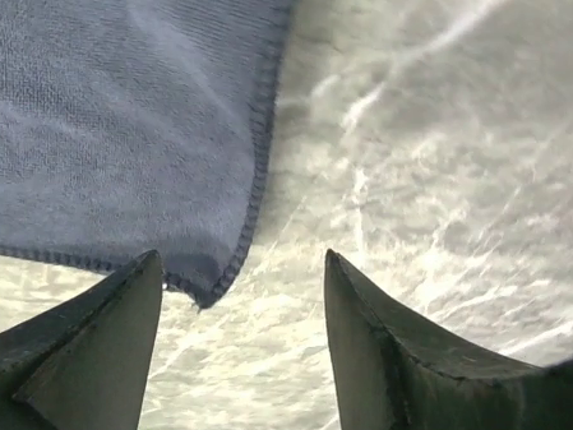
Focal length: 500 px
I need to know which is nearer the camera, pixel (500, 273) or pixel (410, 158). Pixel (410, 158), by the look of it.
How far into the scene is pixel (393, 281), counting from the camera? I'd estimate 242 millimeters.
distance from camera to pixel (424, 255)? 230 millimeters, roughly.
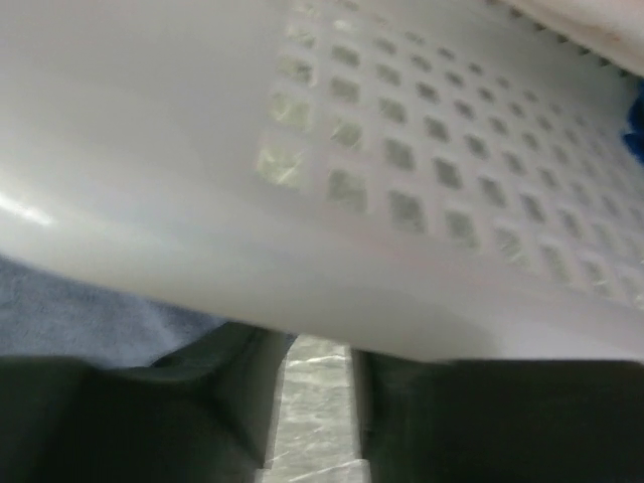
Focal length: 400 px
I need to know which is nearer the camera, pixel (423, 92) or pixel (545, 89). Pixel (423, 92), by the look of it.
How far into the scene is pixel (340, 362), counting from the camera? I'd estimate 239 millimeters.
distance from camera to pixel (483, 62)? 112 millimeters, roughly.
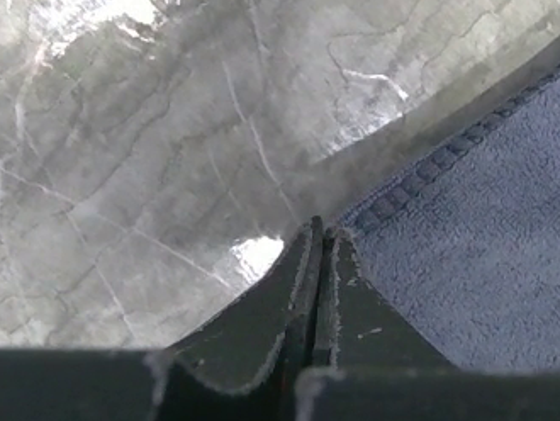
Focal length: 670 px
I need to know which is nearer the camera, pixel (106, 308) or pixel (204, 360). Pixel (204, 360), by the look of it.
How far into the scene is pixel (172, 78), counting from the camera? I'd estimate 154 millimeters.
distance from camera to pixel (433, 131)? 164 millimeters, roughly.
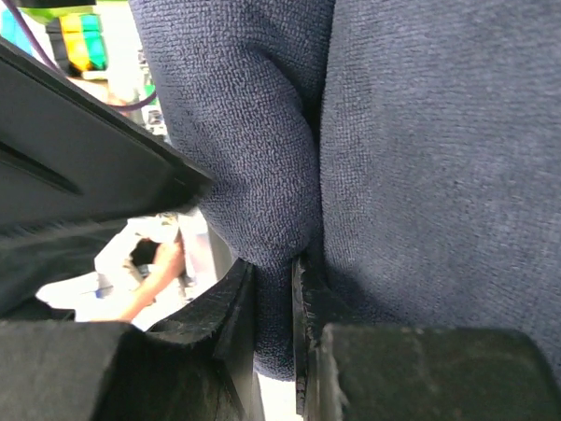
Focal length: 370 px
I need to know which is nearer the camera, pixel (558, 268) or pixel (228, 108). Pixel (558, 268), by the look of it.
How far into the scene is pixel (505, 12), counting from the camera? I'd estimate 63 millimeters.
distance from camera to pixel (223, 310)? 85 millimeters, roughly.
